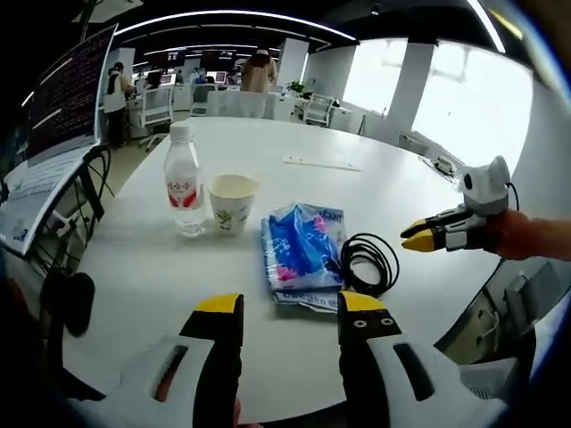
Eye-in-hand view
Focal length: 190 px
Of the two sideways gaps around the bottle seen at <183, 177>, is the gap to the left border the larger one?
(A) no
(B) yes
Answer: A
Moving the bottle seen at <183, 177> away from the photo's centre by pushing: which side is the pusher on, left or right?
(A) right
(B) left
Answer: A
